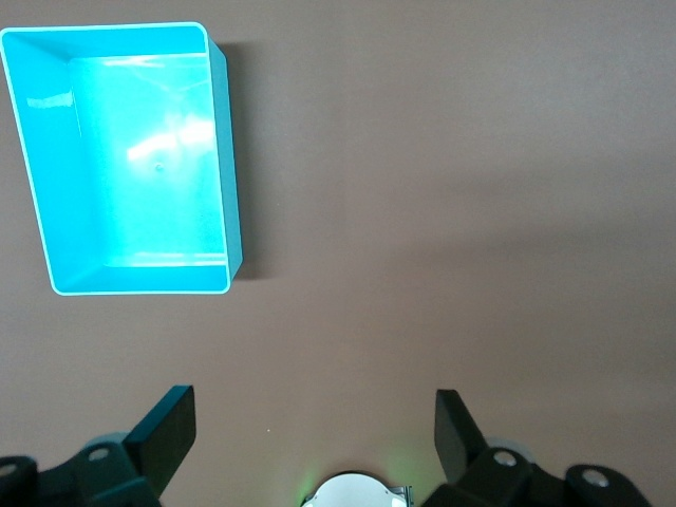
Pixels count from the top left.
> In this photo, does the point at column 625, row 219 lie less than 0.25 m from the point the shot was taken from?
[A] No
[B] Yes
A
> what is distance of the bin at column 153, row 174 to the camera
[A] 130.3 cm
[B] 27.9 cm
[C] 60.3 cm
C
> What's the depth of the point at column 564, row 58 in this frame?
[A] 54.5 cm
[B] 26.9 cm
A
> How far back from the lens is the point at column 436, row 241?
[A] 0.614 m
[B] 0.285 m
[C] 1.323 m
A
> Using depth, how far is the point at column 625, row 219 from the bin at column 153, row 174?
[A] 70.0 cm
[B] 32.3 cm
A
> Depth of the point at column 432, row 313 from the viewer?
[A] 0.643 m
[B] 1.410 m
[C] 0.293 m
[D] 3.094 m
A
